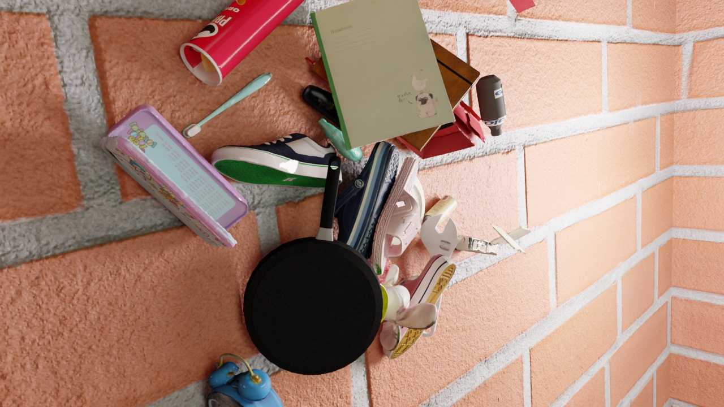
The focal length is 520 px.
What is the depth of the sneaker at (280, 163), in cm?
81.5
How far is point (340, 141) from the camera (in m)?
0.875
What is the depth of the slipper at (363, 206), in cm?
93.2
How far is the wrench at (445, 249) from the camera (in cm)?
111.1
